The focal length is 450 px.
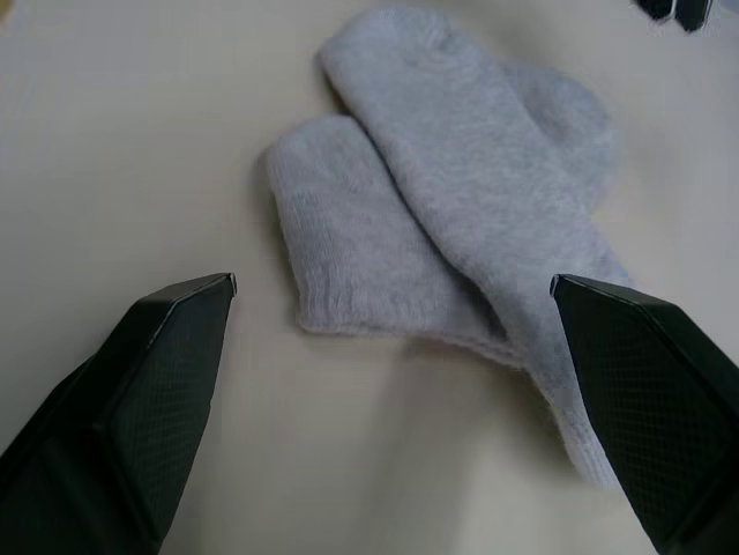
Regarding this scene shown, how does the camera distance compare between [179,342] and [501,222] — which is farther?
[501,222]

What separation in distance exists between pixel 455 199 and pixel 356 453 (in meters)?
0.070

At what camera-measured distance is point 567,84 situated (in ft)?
0.641

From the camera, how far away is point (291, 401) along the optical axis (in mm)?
99

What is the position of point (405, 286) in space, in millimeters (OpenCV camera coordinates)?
(9, 3, 109)

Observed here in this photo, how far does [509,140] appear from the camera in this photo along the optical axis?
0.151m

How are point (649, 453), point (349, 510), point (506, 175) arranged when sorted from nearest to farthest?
point (649, 453), point (349, 510), point (506, 175)

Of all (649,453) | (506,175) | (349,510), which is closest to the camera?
(649,453)

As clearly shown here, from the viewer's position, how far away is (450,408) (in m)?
0.116

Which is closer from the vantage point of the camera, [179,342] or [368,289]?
[179,342]

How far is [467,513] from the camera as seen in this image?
4.18 inches

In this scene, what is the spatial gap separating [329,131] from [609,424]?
100 millimetres

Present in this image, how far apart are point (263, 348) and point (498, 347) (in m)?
0.055

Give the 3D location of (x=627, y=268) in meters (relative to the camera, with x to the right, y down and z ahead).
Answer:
(0.094, -0.001, 0.163)

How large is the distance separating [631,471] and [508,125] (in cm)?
11.9

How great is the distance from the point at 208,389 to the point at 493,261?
0.241 feet

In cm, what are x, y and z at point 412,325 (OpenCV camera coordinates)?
(1.0, 1.2, 10.6)

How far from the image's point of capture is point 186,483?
0.075m

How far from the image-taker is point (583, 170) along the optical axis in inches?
7.00

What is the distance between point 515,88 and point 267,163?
0.112 meters

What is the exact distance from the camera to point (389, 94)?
0.146m

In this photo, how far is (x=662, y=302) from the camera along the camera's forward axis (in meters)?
0.074
